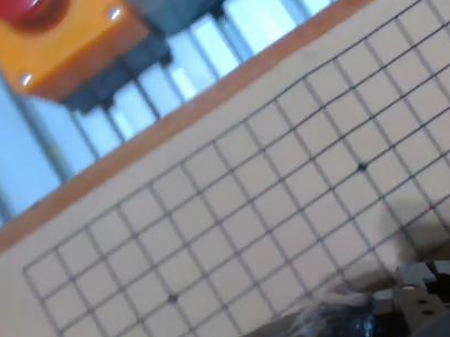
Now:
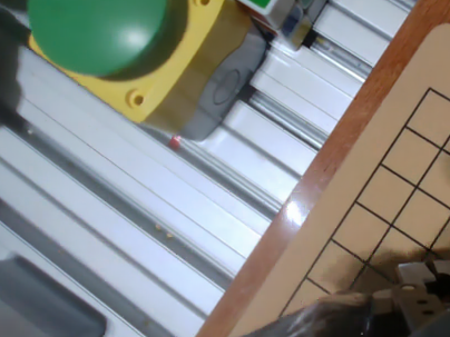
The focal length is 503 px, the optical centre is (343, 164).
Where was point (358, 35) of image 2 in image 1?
out of view
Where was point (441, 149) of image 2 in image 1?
out of view
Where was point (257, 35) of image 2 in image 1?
out of view
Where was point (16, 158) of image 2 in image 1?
out of view
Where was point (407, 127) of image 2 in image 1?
out of view
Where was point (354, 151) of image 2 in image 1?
out of view
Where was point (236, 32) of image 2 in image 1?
out of view
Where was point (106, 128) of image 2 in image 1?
out of view
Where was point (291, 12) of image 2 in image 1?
out of view
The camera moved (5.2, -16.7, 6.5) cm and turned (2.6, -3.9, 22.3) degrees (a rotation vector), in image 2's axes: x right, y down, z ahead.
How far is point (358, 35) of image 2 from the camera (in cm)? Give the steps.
In image 1: out of view, so can't triangulate
Depth by eye ≈ 27.7 cm
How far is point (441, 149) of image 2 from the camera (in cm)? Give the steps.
In image 1: out of view, so can't triangulate
Depth by eye ≈ 26.2 cm
